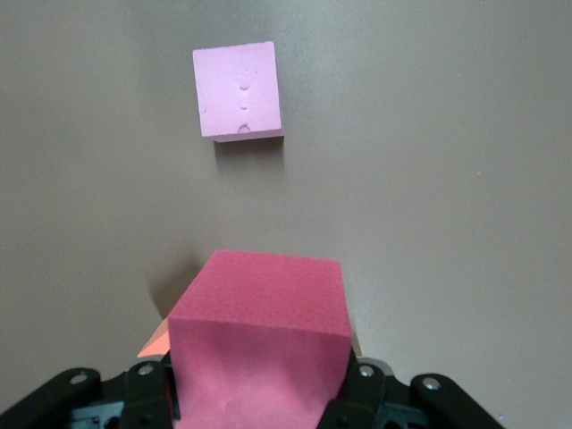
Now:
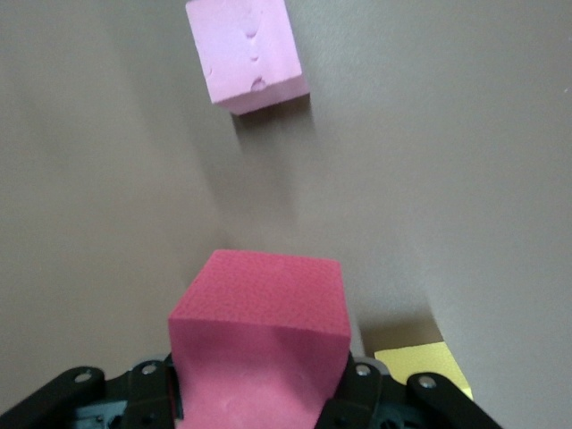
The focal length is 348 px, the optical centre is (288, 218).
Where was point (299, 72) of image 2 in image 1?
[279, 126]
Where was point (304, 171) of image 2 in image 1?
[269, 199]
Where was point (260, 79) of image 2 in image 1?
[246, 125]
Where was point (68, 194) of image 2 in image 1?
[46, 182]
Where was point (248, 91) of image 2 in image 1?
[234, 133]
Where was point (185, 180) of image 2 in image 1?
[162, 189]
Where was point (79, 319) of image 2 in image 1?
[36, 299]
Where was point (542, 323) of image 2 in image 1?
[437, 348]
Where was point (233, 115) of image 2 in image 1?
[215, 142]
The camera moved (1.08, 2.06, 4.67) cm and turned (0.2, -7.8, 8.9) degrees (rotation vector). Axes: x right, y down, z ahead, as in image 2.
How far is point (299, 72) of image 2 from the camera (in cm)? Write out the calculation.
Match in image 1: (279, 126)
Lens distortion: small
Without the rotation = (279, 126) rotated by (-0.2, 7.8, -8.9) degrees = (312, 126)
Shift in y = 126 - 72 = 54 px
Pixels from centre = 126 - 218 = -92 px
Depth = (focal length * move down - pixels from centre * move ahead) / shift = (348 * 2.06 - (-92) * 4.67) / 54 = (716.88 - (-429.64)) / 54 = 1146.52 / 54 = 21.2 cm
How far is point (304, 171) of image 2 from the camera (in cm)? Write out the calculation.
Match in image 1: (269, 199)
Lens distortion: small
Without the rotation = (269, 199) rotated by (-0.2, 7.8, -8.9) degrees = (314, 200)
Shift in y = 200 - 171 = 29 px
Pixels from centre = 200 - 218 = -18 px
Depth = (focal length * move down - pixels from centre * move ahead) / shift = (348 * 2.06 - (-18) * 4.67) / 29 = (716.88 - (-84.06)) / 29 = 800.94 / 29 = 27.6 cm
